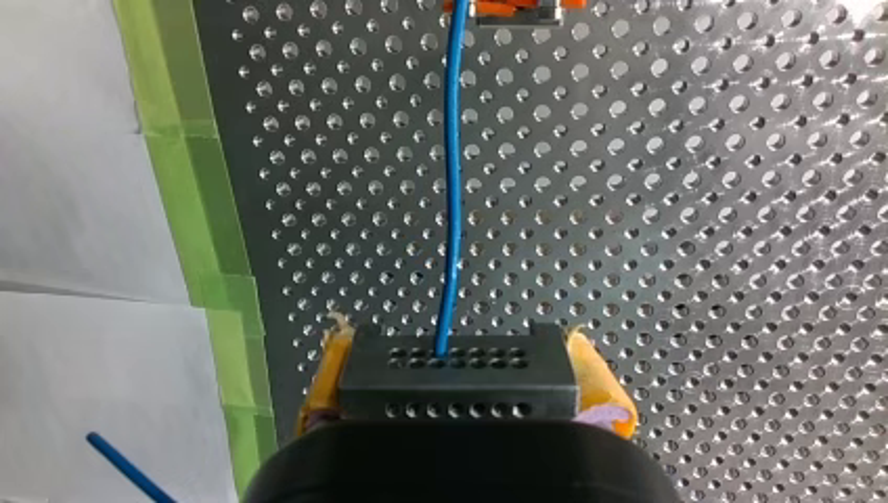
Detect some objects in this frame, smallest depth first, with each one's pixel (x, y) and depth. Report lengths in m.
1. green tape: [179, 126]; 0.387 m
2. white paper sheet: [80, 206]; 0.425 m
3. white paper sheet: [139, 376]; 0.484 m

